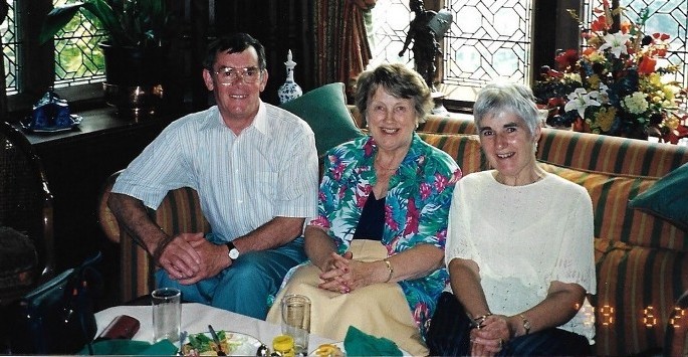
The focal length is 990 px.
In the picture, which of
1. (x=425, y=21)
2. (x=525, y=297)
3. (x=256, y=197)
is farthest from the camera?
(x=425, y=21)

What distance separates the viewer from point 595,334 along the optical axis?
2701 mm

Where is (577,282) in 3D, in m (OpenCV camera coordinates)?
(0.61, 0.27, 2.59)

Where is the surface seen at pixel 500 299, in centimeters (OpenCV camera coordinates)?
(42, 32, 266)

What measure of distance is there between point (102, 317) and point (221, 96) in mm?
1045

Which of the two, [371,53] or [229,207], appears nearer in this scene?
[229,207]

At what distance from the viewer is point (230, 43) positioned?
322 cm

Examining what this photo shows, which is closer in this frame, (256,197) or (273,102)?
(256,197)

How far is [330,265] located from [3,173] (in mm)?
1311

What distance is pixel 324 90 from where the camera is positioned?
363cm

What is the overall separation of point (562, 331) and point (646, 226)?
46cm

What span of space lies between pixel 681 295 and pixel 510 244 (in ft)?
1.50

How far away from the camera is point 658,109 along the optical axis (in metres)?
3.32

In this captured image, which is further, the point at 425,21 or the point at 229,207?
the point at 425,21

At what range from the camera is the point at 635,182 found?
9.46 feet

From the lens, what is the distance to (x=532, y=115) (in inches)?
106

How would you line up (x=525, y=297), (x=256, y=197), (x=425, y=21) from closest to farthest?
(x=525, y=297) → (x=256, y=197) → (x=425, y=21)

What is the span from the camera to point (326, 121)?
3.48 metres

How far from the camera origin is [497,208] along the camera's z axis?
8.84 ft

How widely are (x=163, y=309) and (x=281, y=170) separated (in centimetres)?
106

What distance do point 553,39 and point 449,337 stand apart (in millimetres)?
2173

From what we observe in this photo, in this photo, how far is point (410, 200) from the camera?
2.90m

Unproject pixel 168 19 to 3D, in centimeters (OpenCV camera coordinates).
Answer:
(-85, -77, 477)
